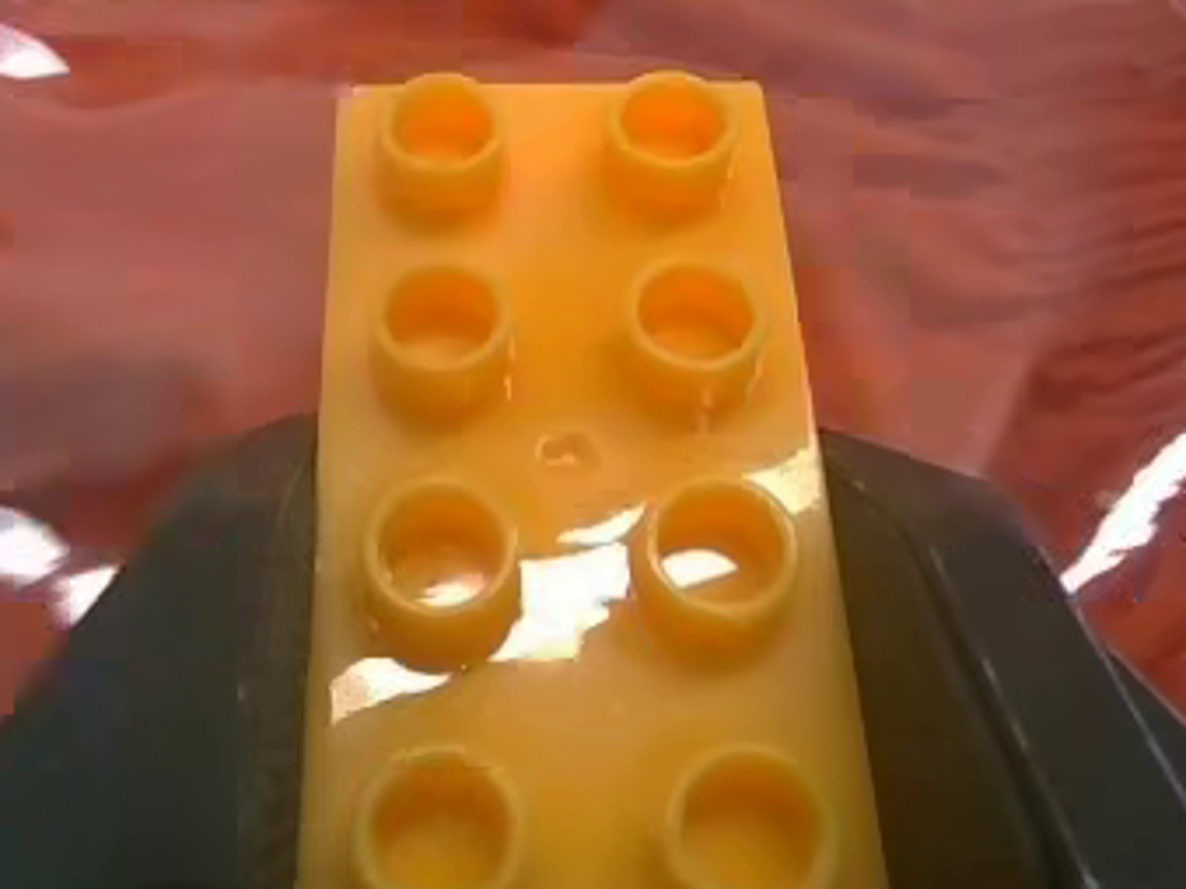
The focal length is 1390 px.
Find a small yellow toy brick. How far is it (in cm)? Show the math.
Pixel: (579, 694)
Edges: (320, 556), (834, 556)
Span in the image = 834 - 320 = 514 px
True span ~ 3.1 cm
Distance = focal length * true span / span in the image = 1390 * 3.1 / 514 = 8.4 cm
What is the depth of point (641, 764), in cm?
7.6
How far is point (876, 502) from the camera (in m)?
0.079
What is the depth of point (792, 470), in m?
0.086
